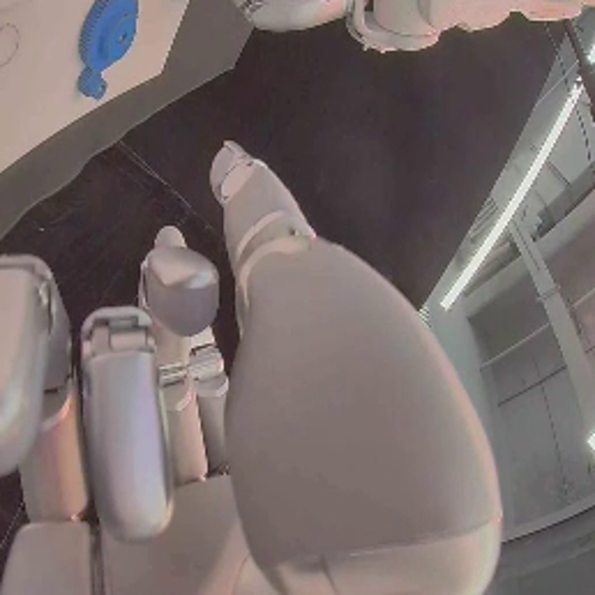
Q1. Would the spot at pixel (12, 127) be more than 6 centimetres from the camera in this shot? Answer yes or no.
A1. yes

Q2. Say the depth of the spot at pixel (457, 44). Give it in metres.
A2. Along the camera's viewing axis, the spot at pixel (457, 44) is 0.950 metres out.

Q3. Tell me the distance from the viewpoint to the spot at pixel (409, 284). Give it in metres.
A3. Seen from the camera, the spot at pixel (409, 284) lies at a depth of 1.297 metres.

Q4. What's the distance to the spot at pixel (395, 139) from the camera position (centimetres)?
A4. Along the camera's viewing axis, the spot at pixel (395, 139) is 107.3 centimetres out.

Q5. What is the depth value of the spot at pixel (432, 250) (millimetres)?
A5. In camera coordinates, the spot at pixel (432, 250) has a depth of 1247 millimetres.

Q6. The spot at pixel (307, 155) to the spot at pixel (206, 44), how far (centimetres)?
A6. Measured in 3D, the distance from the spot at pixel (307, 155) to the spot at pixel (206, 44) is 66.6 centimetres.

